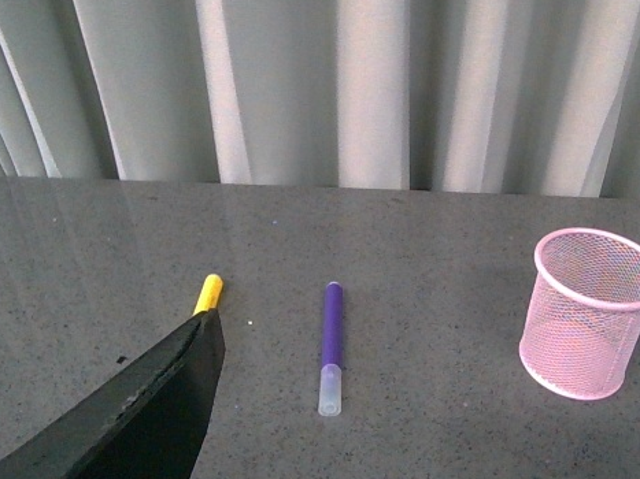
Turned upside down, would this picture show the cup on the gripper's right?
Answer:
No.
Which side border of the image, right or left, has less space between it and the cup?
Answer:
Right.
